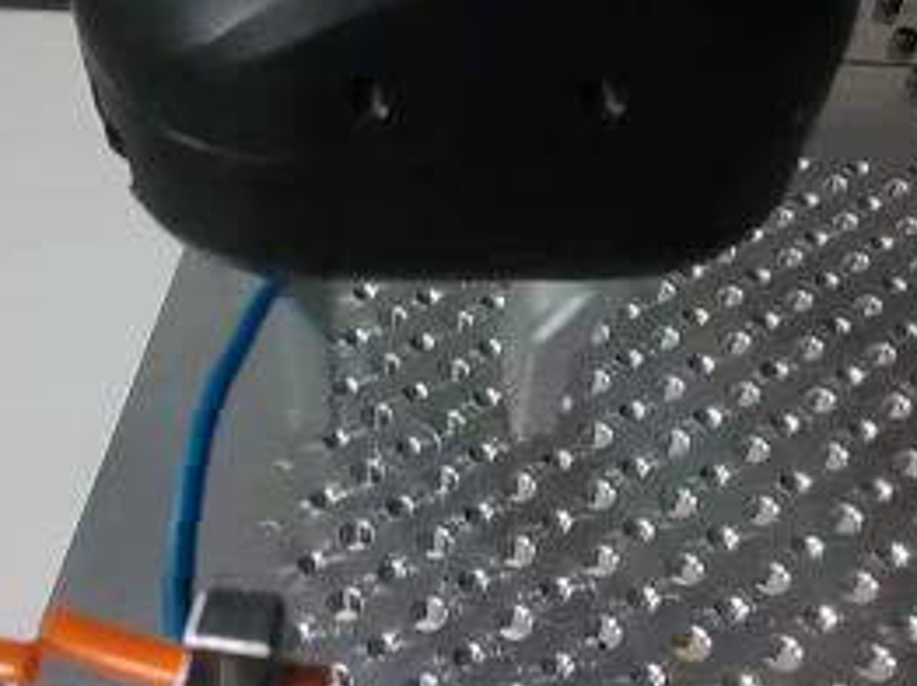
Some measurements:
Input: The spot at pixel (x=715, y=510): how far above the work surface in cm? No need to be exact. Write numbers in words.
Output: Zero centimetres
